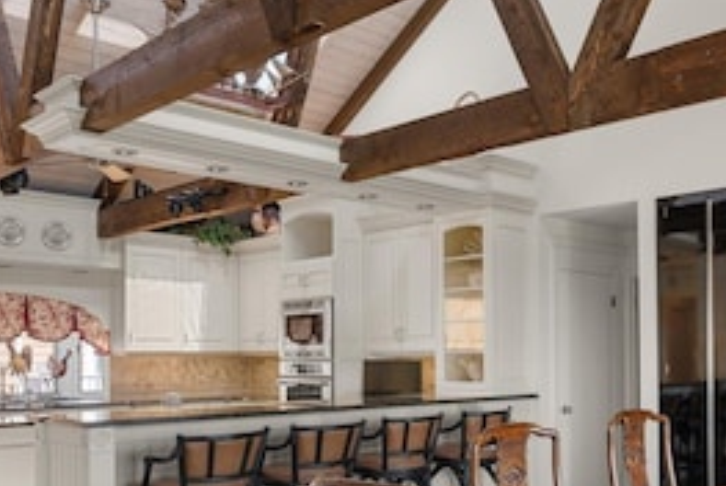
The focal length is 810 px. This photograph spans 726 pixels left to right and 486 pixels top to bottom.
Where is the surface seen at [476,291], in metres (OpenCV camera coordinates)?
(0.86, 0.37, 5.99)

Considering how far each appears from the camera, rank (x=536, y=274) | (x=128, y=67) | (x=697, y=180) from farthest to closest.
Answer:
(x=536, y=274) → (x=697, y=180) → (x=128, y=67)

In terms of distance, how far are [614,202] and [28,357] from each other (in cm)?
513

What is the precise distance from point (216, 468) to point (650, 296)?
302cm

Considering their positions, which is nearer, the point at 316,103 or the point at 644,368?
the point at 644,368

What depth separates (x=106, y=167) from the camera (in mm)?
4870

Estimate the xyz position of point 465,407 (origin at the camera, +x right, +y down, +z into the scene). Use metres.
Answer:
(0.68, 1.08, 5.20)

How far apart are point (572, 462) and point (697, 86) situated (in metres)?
3.46

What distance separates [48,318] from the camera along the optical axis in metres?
7.97

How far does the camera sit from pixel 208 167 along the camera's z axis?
4790 mm

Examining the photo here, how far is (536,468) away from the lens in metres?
5.91

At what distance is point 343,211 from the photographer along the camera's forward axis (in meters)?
7.14

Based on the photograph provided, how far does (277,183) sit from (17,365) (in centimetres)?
354

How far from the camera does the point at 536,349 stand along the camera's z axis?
598cm

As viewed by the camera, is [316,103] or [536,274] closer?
[536,274]

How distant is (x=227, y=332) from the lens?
861 cm

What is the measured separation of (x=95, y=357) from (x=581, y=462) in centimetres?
479

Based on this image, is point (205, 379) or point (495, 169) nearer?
point (495, 169)

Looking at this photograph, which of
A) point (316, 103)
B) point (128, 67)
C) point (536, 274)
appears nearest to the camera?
point (128, 67)

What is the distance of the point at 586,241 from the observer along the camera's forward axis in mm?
6358

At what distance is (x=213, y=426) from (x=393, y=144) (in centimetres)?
184

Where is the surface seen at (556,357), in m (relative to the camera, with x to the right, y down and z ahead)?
(1.48, 0.87, 5.96)

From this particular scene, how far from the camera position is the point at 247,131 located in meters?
4.74
